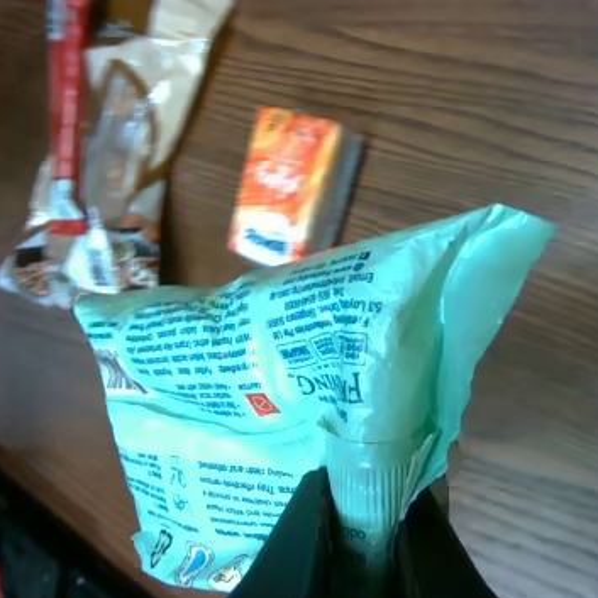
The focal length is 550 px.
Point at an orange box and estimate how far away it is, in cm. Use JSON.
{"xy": [300, 168], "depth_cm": 25.4}
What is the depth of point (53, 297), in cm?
36.5
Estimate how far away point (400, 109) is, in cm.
25.8
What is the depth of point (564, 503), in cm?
22.9
